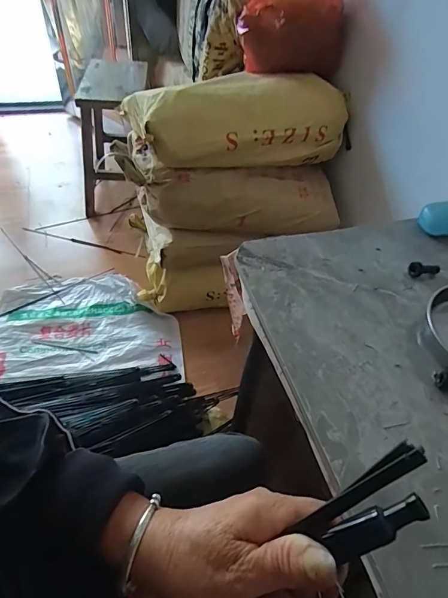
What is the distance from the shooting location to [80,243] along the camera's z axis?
1703mm

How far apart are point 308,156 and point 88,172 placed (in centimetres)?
94.4

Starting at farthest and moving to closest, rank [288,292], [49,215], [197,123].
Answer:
[49,215] > [197,123] > [288,292]

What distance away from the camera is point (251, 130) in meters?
1.078

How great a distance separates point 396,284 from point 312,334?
0.146m

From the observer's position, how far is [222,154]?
3.557 ft

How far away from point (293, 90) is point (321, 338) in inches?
37.56

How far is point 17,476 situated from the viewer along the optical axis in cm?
24.7

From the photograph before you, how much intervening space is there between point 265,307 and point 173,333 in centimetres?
96.7

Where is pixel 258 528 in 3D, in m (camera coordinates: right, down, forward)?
(0.020, 0.131, 0.222)

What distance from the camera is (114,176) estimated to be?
1735 mm

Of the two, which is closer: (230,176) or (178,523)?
(178,523)

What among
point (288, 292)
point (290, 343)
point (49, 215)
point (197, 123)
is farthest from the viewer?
point (49, 215)

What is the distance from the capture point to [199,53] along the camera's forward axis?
145.3 centimetres

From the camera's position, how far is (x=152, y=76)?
204.0cm

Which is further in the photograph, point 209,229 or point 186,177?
point 209,229

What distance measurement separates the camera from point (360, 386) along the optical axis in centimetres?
37.7

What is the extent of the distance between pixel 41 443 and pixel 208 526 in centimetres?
12.1

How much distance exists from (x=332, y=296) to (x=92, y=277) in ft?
4.100

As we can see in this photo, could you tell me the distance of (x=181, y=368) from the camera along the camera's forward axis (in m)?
1.304

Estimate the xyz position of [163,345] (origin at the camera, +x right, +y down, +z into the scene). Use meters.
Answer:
(-0.207, 0.160, 1.340)

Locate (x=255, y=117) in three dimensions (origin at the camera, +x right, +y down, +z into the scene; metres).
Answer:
(0.086, -0.498, 1.069)

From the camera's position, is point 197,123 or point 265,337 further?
point 197,123
